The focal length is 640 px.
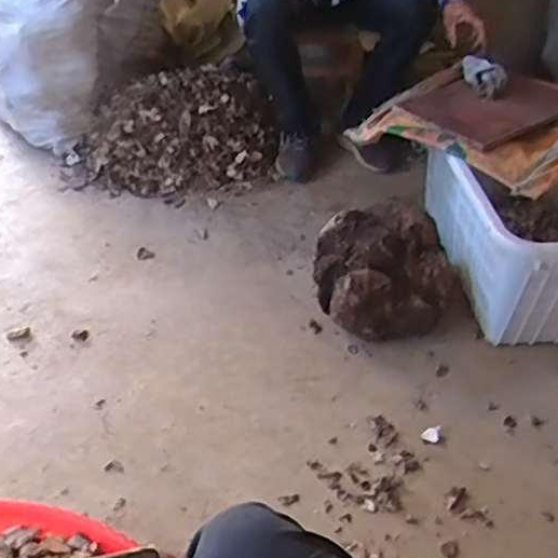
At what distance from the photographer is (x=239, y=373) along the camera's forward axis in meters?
1.191

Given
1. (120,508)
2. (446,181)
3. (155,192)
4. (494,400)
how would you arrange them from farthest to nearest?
(155,192)
(446,181)
(494,400)
(120,508)

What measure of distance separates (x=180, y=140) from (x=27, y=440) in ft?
2.949

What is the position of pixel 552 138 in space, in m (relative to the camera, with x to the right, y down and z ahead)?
(0.595, -0.306, 1.388)

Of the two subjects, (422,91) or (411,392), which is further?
(422,91)

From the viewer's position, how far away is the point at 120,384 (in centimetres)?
116.3

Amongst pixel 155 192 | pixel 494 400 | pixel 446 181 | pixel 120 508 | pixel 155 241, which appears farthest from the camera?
pixel 155 192

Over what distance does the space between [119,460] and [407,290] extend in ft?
1.959

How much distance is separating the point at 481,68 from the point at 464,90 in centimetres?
7.5

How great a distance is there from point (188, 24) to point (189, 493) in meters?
1.399

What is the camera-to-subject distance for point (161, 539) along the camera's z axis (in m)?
0.935

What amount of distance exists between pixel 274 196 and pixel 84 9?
25.00 inches

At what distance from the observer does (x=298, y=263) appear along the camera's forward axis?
1438mm

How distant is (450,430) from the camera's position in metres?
1.087

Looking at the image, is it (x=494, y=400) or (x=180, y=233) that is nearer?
(x=494, y=400)

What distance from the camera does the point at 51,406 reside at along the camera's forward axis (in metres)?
1.128

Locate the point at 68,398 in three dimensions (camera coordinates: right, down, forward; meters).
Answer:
(-0.369, 0.211, 1.140)

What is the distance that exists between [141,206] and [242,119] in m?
0.374

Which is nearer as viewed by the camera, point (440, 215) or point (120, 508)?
point (120, 508)

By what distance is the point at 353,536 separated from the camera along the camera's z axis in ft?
3.122

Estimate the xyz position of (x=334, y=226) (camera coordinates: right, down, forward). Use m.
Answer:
(0.105, -0.099, 1.218)

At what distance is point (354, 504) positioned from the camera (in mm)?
985

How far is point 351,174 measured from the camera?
174.7cm
